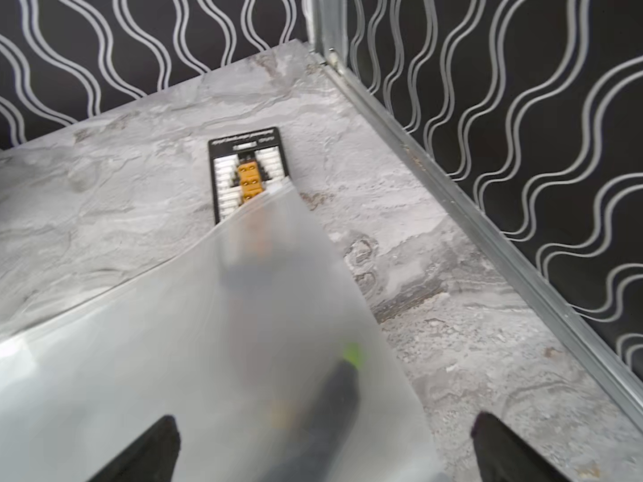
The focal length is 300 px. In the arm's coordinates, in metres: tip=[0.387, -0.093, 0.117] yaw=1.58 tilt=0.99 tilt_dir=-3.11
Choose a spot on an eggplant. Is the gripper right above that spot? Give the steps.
Eggplant: pixel (334, 398)
Where the gripper would land: (337, 441)
Offset right in the picture: about -0.002 m
Offset up in the picture: about 0.023 m
Picture right, in the arm's axes = (cos(yaw), sin(yaw)) = (cos(1.58), sin(1.58)) = (-0.009, 1.000)
Picture up, in the arm's axes = (-sin(yaw), cos(yaw)) = (-1.000, -0.009)
Move = offset right * picture right + offset up * picture up = -0.002 * (-0.009, 1.000) + 0.023 * (-1.000, -0.009) = (-0.023, -0.002) m
Goal = tip + move = (0.387, -0.093) + (-0.023, -0.002) = (0.364, -0.095) m
Distance to move = sqrt((-0.023)^2 + (-0.002)^2) = 0.023 m
Lined up (within 0.02 m)? 0.023 >= 0.02, so no
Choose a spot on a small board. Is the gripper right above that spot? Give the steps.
Small board: pixel (246, 157)
Where the gripper would land: (337, 441)
Offset right in the picture: about -0.081 m
Offset up in the picture: about 0.209 m
Picture right, in the arm's axes = (cos(yaw), sin(yaw)) = (cos(1.58), sin(1.58)) = (-0.009, 1.000)
Picture up, in the arm's axes = (-sin(yaw), cos(yaw)) = (-1.000, -0.009)
Move = offset right * picture right + offset up * picture up = -0.081 * (-0.009, 1.000) + 0.209 * (-1.000, -0.009) = (-0.208, -0.083) m
Goal = tip + move = (0.387, -0.093) + (-0.208, -0.083) = (0.179, -0.176) m
Distance to move = sqrt((-0.208)^2 + (-0.083)^2) = 0.224 m
Lined up (within 0.02 m)? 0.224 >= 0.02, so no
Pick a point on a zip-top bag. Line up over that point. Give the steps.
Zip-top bag: pixel (123, 347)
Where the gripper would land: (337, 441)
Offset right in the picture: about -0.156 m
Offset up in the picture: about 0.055 m
Picture right, in the arm's axes = (cos(yaw), sin(yaw)) = (cos(1.58), sin(1.58)) = (-0.009, 1.000)
Picture up, in the arm's axes = (-sin(yaw), cos(yaw)) = (-1.000, -0.009)
Move = offset right * picture right + offset up * picture up = -0.156 * (-0.009, 1.000) + 0.055 * (-1.000, -0.009) = (-0.054, -0.156) m
Goal = tip + move = (0.387, -0.093) + (-0.054, -0.156) = (0.333, -0.249) m
Distance to move = sqrt((-0.054)^2 + (-0.156)^2) = 0.165 m
Lined up already (within 0.02 m)? 0.165 >= 0.02, so no
